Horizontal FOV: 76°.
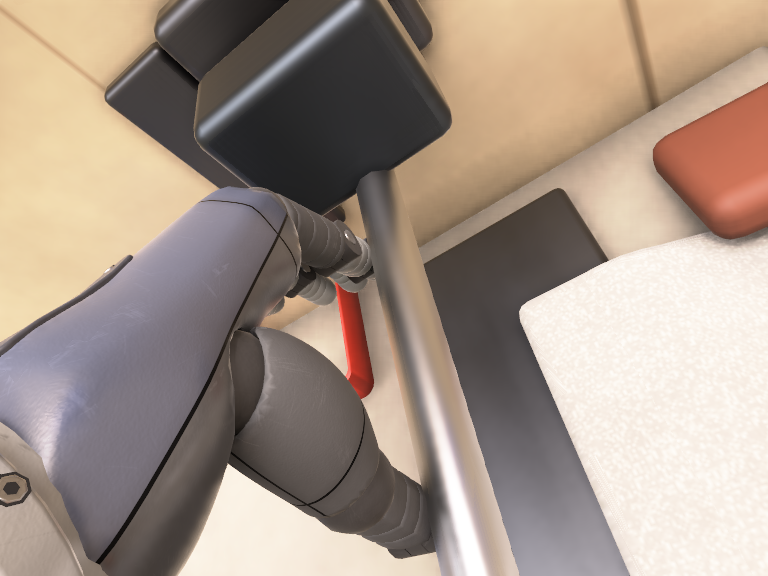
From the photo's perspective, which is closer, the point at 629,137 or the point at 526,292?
the point at 526,292

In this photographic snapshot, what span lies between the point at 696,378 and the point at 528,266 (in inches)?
4.67

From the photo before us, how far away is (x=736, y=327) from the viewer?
22.5cm

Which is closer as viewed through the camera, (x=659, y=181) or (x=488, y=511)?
(x=488, y=511)

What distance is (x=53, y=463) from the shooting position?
0.209ft

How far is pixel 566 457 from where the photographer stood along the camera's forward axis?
24.9 cm

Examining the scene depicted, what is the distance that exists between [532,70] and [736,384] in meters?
0.198

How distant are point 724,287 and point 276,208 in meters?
0.221

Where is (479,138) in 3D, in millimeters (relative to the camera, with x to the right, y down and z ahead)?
(62, -98, 323)

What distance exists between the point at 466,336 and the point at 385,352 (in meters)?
0.072

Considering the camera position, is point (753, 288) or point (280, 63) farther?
point (753, 288)

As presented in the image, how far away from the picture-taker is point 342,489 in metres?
0.110

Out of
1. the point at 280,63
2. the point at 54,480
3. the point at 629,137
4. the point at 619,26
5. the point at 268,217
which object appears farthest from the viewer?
the point at 629,137

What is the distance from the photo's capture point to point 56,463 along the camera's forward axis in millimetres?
64

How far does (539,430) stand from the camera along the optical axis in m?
0.262

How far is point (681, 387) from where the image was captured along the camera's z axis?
21.8cm

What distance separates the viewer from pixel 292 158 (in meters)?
0.206

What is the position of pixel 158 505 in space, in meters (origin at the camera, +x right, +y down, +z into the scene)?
(-0.032, 0.031, 0.070)

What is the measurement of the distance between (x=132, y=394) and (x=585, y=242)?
0.278 meters

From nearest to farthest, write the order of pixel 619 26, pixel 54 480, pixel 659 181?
1. pixel 54 480
2. pixel 619 26
3. pixel 659 181

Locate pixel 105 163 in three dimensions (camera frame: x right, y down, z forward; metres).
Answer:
(-0.163, -0.073, 0.289)

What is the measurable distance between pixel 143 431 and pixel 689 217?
0.304m

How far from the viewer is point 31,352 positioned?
74mm
